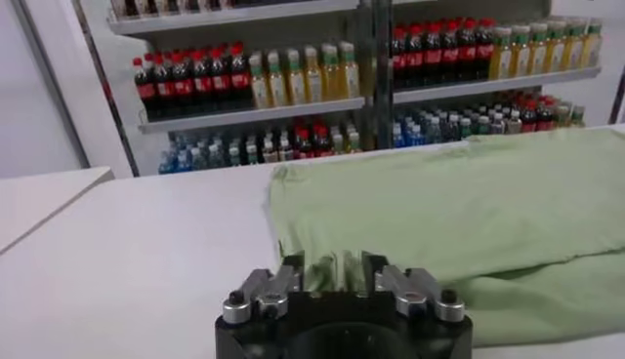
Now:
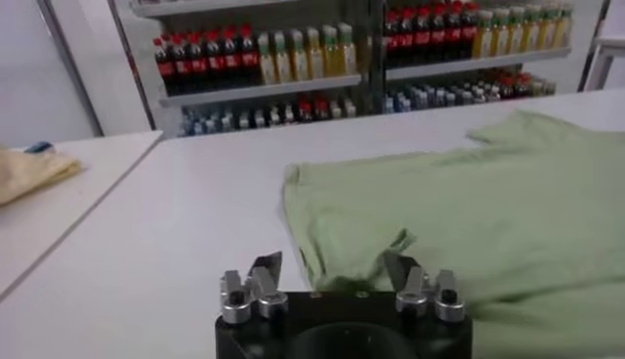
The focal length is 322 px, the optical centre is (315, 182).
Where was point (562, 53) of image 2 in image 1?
[591, 73]
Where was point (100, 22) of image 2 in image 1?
[86, 43]
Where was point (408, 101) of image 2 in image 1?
[418, 127]
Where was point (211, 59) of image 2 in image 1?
[197, 80]
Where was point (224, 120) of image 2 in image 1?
[211, 148]
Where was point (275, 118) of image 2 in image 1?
[269, 145]
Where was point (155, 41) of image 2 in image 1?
[135, 61]
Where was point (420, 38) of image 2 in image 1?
[431, 57]
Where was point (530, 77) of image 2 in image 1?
[554, 100]
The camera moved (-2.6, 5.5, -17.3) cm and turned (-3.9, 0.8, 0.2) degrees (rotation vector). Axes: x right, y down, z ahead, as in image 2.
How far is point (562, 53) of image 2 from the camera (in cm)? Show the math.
Match in image 1: (591, 73)
Lens distortion: small
Corrected for the turn = (591, 73) rotated by (3.9, -0.8, -0.2) degrees = (590, 48)
Parallax in x = 590 - 562 = 28 px
Pixels from centre = 590 - 315 = 275 px
Depth = (focal length * move right - pixels from centre * move ahead) / parallax = (322 * (-2.6) - 275 * (-17.3)) / 28 = (-837.2 - (-4757.5)) / 28 = 3920.3 / 28 = 140.0 cm
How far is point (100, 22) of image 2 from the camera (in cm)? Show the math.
Match in image 1: (86, 43)
Lens distortion: small
Corrected for the turn = (86, 43) rotated by (3.9, -0.8, -0.2) degrees = (71, 15)
Parallax in x = 71 - 100 = -29 px
Pixels from centre = 71 - 315 = -244 px
Depth = (focal length * move right - pixels from centre * move ahead) / parallax = (322 * (-2.6) - (-244) * (-17.3)) / (-29) = (-837.2 - 4221.2) / (-29) = -5058.4 / (-29) = 174.4 cm
